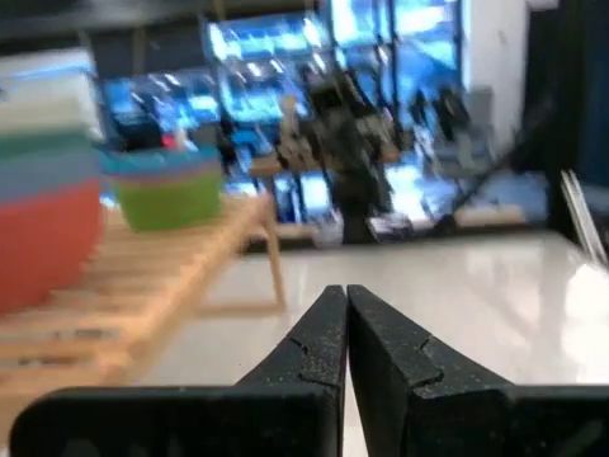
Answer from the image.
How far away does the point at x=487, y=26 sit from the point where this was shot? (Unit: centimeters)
~330.9 centimeters
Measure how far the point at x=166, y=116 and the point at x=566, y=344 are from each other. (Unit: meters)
~3.573 meters
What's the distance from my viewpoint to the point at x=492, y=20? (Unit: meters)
~3.293 meters
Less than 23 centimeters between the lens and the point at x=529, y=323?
no
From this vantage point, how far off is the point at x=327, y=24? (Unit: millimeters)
~3393 millimeters
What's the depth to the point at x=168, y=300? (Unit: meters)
~0.267 meters
